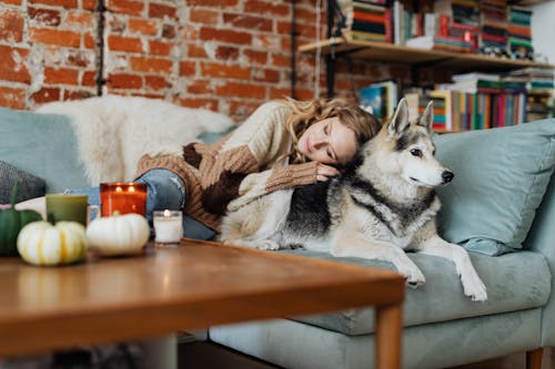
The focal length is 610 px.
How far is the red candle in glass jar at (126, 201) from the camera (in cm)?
144.7
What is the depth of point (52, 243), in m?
1.059
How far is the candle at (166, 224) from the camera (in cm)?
140.4
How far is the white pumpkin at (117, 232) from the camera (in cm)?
117.4
